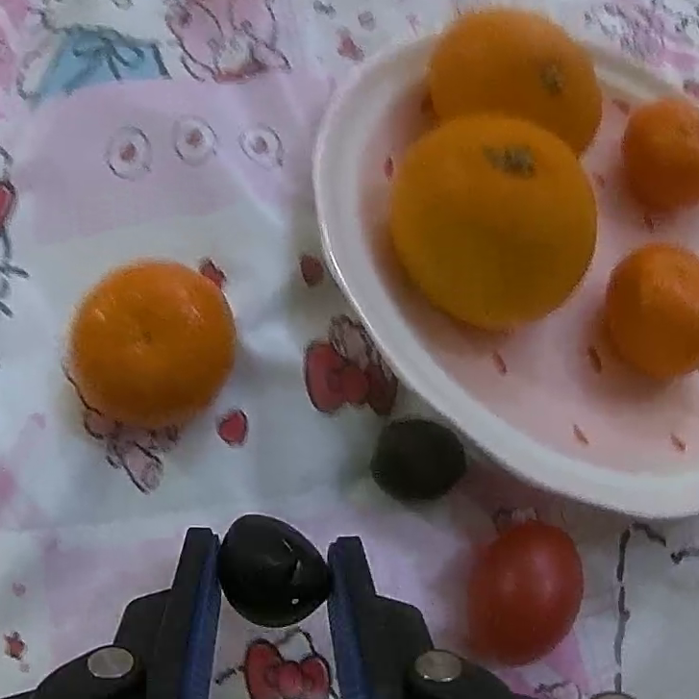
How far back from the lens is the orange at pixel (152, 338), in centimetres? 14.0cm
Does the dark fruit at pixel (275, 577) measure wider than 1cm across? Yes
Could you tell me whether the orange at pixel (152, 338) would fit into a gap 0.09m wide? Yes
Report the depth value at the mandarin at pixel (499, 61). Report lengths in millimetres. 156mm
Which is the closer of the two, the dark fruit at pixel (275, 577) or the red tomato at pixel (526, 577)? The dark fruit
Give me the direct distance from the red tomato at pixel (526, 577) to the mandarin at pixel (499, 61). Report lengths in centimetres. 15.4cm
